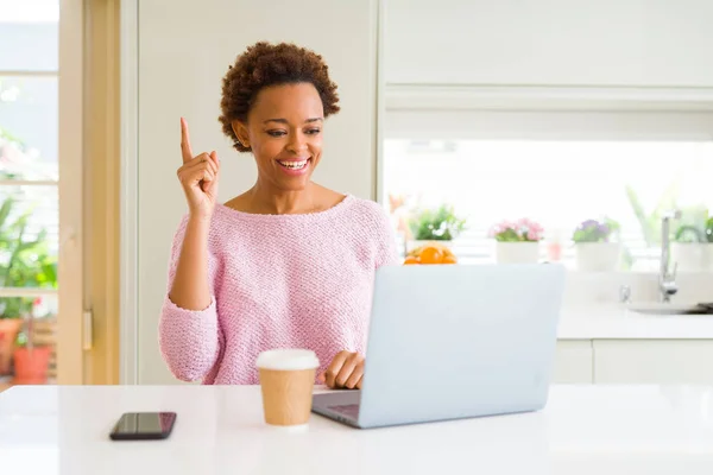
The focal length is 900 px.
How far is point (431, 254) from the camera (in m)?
3.287
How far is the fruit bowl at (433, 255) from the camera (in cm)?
327.9
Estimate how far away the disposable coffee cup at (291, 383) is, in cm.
122.4
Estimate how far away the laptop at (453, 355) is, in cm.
127.4
